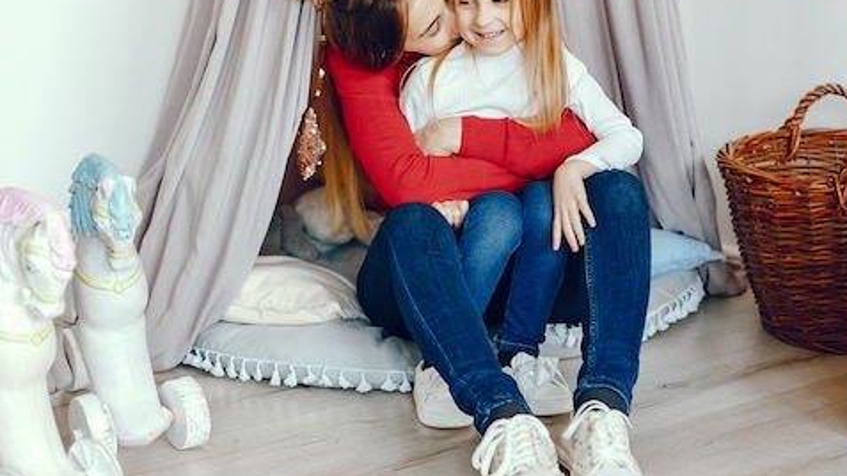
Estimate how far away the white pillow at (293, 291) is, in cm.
246.3
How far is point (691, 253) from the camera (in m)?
2.65
